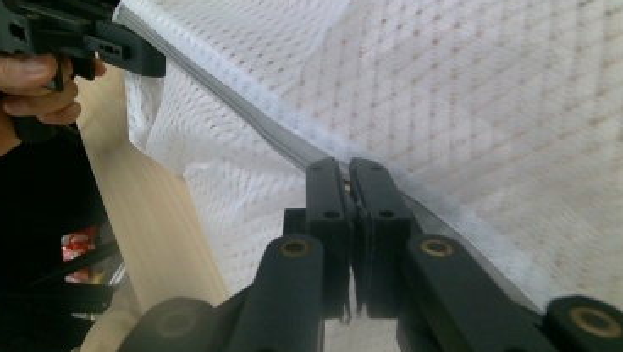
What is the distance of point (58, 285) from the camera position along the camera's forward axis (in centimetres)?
133.0

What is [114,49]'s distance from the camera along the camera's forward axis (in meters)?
0.176

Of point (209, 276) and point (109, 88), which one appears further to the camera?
point (109, 88)

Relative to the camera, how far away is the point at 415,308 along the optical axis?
7.0 cm

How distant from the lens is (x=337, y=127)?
0.434 feet

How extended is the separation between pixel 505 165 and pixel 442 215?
0.094 feet

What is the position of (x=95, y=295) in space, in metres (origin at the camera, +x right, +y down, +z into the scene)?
(-0.817, 0.452, 1.393)

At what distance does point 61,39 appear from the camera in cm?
17.1

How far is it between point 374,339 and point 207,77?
12.2 centimetres

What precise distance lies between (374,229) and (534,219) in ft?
0.224

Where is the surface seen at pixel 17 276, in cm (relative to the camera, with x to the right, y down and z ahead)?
(-102.8, 35.3, 128.6)

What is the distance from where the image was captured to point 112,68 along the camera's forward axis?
1.274 feet

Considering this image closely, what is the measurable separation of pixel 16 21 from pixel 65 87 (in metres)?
0.064

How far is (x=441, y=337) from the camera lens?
0.185 ft

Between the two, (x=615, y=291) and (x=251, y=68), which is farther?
(x=251, y=68)

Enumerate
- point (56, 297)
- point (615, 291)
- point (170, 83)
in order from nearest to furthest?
point (615, 291)
point (170, 83)
point (56, 297)

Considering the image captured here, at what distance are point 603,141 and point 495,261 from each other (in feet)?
0.149

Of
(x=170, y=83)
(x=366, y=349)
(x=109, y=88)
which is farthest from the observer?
(x=109, y=88)

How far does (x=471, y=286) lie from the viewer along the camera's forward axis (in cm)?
5.8

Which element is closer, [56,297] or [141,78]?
[141,78]

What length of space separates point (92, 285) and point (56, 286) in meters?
0.121

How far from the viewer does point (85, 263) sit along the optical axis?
1362 mm

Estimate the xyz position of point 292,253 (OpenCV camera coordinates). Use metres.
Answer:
(-0.004, 0.014, 0.070)
